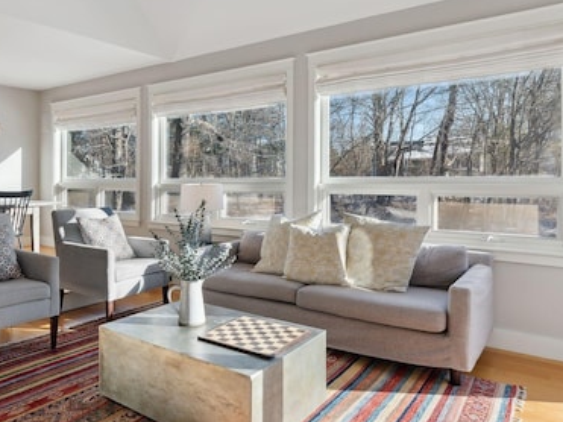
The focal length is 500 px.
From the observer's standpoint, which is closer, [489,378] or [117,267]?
[489,378]

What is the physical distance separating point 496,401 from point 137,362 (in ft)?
6.09

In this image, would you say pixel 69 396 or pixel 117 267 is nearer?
pixel 69 396

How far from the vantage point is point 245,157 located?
4.89 metres

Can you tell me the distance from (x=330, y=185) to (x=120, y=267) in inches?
73.4

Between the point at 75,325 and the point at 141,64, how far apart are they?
2.89m

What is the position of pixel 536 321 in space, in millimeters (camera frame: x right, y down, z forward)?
(1607, 688, 3516)

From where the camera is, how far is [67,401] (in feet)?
8.22

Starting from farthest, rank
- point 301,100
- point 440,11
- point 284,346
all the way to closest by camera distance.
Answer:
point 301,100 > point 440,11 > point 284,346

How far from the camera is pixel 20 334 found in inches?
135

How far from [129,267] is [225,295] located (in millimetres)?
820

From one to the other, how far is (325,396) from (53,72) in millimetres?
4773

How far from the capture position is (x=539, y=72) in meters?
3.50

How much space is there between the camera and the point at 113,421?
2.36m

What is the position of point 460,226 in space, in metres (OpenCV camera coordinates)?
(1.26, 0.10, 3.81)

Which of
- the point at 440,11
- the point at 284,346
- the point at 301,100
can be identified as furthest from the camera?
the point at 301,100

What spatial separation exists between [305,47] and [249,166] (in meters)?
1.26

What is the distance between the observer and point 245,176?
16.0 ft

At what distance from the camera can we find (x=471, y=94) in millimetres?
3757

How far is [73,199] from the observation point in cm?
653

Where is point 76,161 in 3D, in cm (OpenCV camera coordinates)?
(-284, -68, 653)

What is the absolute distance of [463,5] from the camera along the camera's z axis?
11.7ft

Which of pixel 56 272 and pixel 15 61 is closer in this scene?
pixel 56 272
